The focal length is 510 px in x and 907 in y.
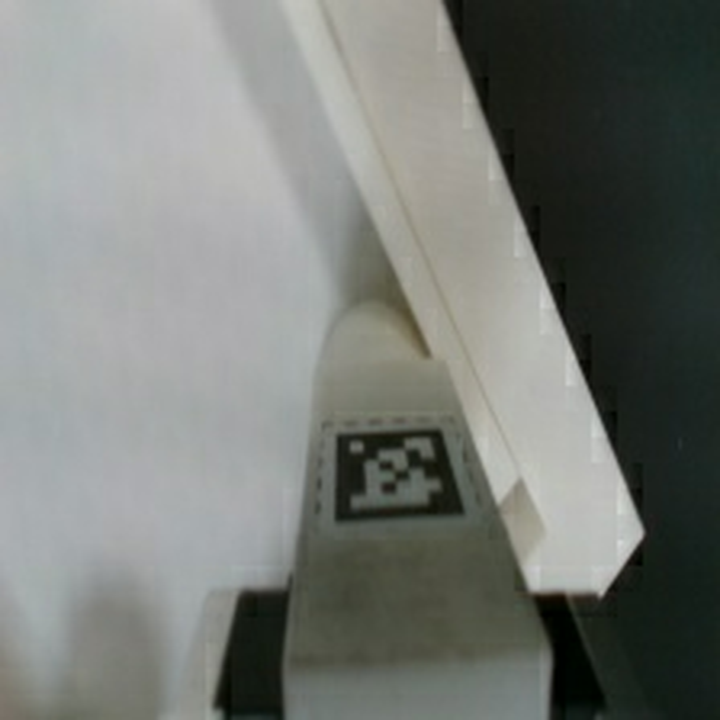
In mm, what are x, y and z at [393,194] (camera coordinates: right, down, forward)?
(6, -21, 116)

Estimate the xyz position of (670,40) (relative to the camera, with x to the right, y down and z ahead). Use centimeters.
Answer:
(8.6, -5.0, 14.3)

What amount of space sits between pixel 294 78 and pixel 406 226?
0.041 m

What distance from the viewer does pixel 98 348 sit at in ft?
0.465

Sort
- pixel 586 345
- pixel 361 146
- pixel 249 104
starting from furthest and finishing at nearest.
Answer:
1. pixel 586 345
2. pixel 249 104
3. pixel 361 146

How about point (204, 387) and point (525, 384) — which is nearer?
point (525, 384)

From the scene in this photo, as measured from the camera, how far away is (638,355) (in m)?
0.158

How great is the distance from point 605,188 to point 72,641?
177mm

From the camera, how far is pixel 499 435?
12.8 centimetres

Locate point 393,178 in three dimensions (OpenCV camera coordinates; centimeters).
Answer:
(0.6, -2.2, 11.5)

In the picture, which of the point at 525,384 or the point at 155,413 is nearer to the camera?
the point at 525,384

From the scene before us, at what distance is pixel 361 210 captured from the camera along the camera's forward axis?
141 mm

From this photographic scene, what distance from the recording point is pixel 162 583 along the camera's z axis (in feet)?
0.509

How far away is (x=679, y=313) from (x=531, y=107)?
0.061m

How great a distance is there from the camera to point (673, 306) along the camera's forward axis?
0.156 metres

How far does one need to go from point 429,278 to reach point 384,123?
0.023 meters

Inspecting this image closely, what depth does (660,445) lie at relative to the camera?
16.4cm

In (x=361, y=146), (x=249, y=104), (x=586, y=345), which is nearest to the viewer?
(x=361, y=146)

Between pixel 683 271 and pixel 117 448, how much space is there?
17.1cm

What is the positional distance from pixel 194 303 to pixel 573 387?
102 mm

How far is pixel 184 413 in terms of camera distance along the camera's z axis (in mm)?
147

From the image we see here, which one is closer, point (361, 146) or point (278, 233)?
point (361, 146)

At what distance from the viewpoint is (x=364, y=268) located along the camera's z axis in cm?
14.4
